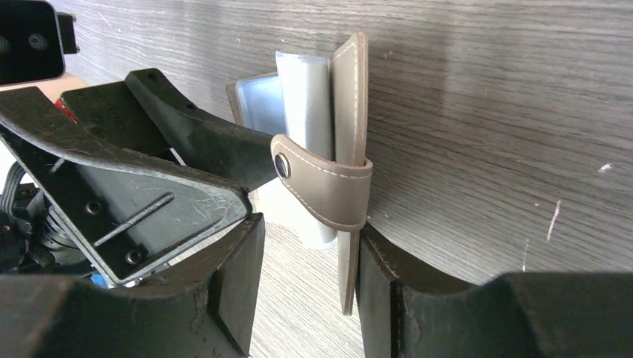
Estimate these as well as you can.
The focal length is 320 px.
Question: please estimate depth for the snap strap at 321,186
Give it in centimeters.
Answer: Approx. 11.1 cm

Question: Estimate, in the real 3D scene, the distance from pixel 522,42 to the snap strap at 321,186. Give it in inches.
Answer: Approx. 3.5 in

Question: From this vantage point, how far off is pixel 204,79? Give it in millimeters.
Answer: Approx. 262 mm

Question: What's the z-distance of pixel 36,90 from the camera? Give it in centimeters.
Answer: Approx. 14.8 cm

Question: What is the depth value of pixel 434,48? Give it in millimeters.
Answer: Approx. 134 mm

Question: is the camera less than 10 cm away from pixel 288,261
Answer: No

